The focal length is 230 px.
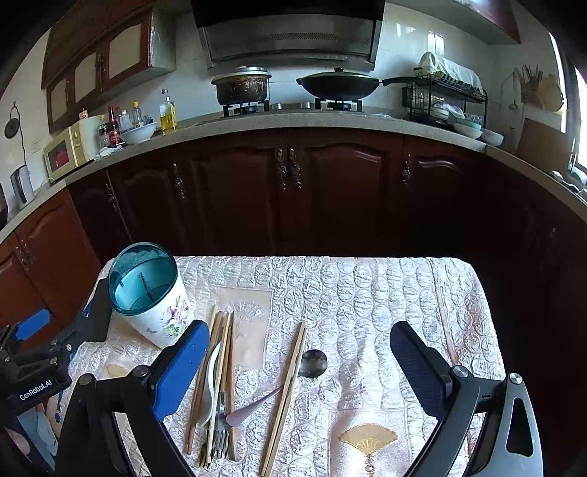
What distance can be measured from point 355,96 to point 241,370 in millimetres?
986

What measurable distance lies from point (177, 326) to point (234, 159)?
0.61m

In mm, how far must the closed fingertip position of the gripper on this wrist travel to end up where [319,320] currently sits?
225

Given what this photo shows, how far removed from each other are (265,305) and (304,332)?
0.269 ft

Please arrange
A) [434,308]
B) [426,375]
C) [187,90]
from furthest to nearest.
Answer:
[187,90] → [434,308] → [426,375]

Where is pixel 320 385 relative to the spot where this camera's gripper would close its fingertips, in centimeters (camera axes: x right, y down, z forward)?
(3.2, 13.0, 13.9)

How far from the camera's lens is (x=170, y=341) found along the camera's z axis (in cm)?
29.5

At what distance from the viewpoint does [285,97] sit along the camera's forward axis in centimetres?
98.6

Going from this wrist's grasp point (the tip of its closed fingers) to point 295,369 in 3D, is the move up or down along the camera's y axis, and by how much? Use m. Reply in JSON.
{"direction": "down", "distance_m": 0.111}

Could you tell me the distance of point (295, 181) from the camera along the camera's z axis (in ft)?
2.47

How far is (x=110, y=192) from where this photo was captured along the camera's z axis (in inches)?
28.99

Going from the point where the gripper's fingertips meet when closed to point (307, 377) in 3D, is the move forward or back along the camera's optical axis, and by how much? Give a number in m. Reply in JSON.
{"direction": "forward", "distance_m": 0.150}

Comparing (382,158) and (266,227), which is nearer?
(382,158)

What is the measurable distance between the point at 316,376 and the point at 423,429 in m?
0.17

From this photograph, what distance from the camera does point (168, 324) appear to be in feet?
0.90

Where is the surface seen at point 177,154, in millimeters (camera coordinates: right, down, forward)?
(-432, -385, 676)

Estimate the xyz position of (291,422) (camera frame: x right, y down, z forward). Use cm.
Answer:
(-0.5, 19.9, 22.8)

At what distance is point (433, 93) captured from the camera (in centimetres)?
76.5

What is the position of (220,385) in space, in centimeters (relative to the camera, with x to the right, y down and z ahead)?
(-10.2, 17.0, 26.2)

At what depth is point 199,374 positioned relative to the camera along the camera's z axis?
27.5 cm

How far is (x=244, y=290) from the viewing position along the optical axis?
0.38 m

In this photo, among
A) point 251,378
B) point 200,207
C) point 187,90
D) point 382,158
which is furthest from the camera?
point 187,90

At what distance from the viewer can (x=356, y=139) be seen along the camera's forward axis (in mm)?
653

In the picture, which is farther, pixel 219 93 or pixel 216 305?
pixel 219 93

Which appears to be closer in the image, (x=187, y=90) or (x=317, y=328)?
(x=317, y=328)

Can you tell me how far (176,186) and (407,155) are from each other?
0.86 m

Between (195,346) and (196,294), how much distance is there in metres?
0.32
